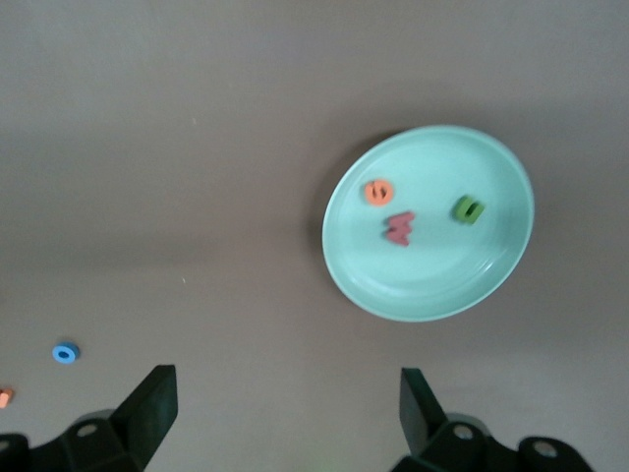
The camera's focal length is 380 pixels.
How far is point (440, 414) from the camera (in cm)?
11.5
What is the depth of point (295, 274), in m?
0.40
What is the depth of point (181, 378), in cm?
45.7
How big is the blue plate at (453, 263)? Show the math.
True size ≈ 20.0 cm
Edge pixels: (351, 300), (504, 146)
Size in pixels = √((504 - 351)² + (300 - 146)²) = 217 px
